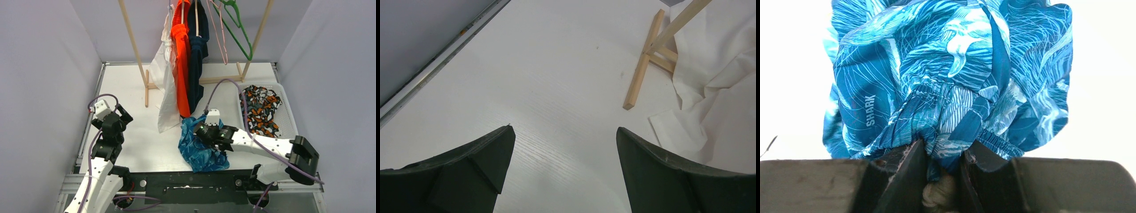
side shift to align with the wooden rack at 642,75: right by 141 mm
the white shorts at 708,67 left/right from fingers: right by 271 mm
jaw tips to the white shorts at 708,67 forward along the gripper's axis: 218 mm
